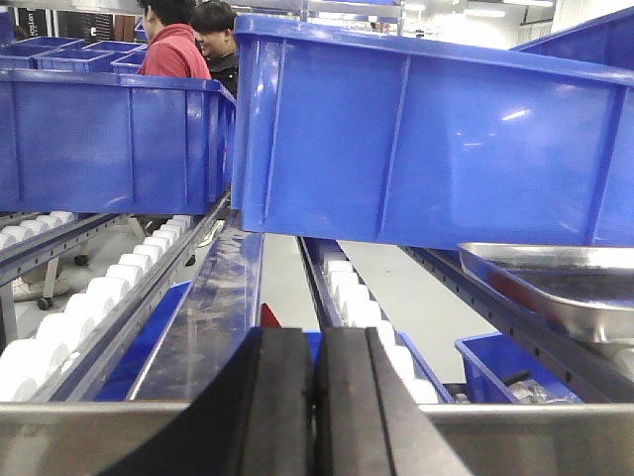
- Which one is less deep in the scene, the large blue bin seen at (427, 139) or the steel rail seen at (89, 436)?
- The steel rail.
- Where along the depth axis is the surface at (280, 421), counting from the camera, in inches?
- Close to 2.9 in.
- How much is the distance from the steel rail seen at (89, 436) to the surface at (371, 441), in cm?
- Straight line: 11.2 cm.
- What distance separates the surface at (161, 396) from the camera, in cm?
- About 17.8 cm.
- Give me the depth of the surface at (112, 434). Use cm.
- The camera is 14.6 cm from the surface at (112, 434).
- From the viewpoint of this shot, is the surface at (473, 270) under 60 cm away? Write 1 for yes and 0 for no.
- 1
